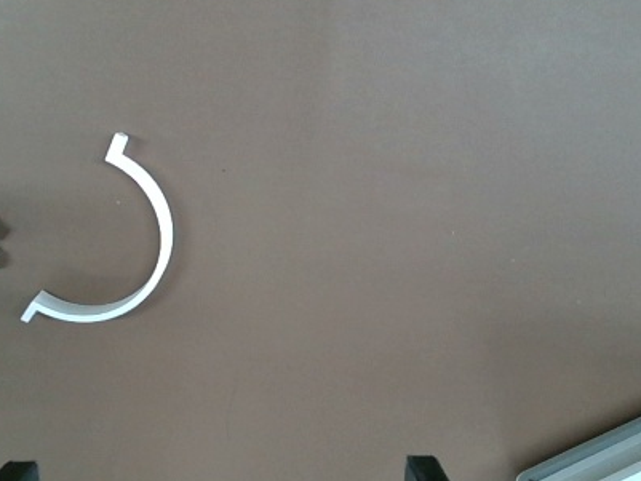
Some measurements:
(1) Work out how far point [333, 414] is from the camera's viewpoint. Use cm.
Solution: 61.8 centimetres
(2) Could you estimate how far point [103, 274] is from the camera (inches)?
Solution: 22.3 inches
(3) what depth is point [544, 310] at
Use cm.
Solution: 61.2 centimetres
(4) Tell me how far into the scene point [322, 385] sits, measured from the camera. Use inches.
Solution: 24.0 inches
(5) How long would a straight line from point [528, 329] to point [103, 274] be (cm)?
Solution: 40.9 centimetres
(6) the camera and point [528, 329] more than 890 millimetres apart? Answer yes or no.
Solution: No
